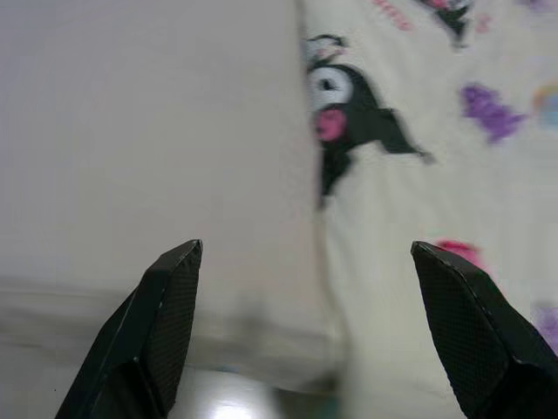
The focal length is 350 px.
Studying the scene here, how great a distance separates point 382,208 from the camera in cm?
36.8

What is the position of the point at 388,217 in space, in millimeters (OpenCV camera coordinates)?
(114, 18, 365)

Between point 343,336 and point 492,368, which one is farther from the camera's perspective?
point 343,336

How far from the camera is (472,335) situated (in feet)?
0.250

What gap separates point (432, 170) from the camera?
1.384 feet

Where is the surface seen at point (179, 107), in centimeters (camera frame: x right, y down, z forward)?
(-12.3, -11.2, 41.2)

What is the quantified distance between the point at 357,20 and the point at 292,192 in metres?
0.312

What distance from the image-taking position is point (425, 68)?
522 millimetres

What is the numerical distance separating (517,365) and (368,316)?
277 millimetres

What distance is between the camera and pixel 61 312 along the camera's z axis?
323 mm

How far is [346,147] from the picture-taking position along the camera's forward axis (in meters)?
0.390

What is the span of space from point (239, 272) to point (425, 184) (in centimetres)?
24.2

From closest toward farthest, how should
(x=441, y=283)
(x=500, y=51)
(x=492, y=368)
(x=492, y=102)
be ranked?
1. (x=492, y=368)
2. (x=441, y=283)
3. (x=492, y=102)
4. (x=500, y=51)

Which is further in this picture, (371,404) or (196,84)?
(196,84)

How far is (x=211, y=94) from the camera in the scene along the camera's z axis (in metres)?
0.433

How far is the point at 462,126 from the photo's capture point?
49.1cm

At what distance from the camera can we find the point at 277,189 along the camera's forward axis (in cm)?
38.1

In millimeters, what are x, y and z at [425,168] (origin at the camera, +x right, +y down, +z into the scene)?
(176, -40, 418)

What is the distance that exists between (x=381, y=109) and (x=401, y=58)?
0.135 meters

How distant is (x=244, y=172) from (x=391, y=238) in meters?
0.175

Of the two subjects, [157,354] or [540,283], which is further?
[540,283]

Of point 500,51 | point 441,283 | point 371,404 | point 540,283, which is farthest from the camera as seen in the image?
point 500,51
